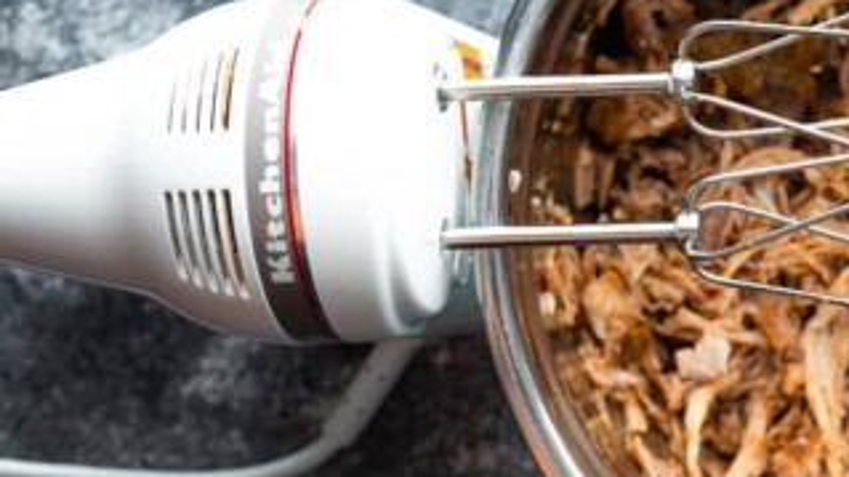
How far off is the mixer vent slot at (206,241) from whoever took this picture?
[A] 4921 mm
[B] 1213 mm
[C] 2443 mm
[D] 602 mm
D
Determine the length of the mixer vent slot at (206,241).
[A] 101 mm
[B] 51 mm
[C] 25 mm
[D] 202 mm
C
What's the spatial distance between the mixer vent slot at (206,241) and the red stripe on mixer at (294,187)?
[A] 27 mm
[B] 47 mm
A
From the image, estimate how long the red stripe on mixer really is.
[A] 108 mm
[B] 72 mm
B
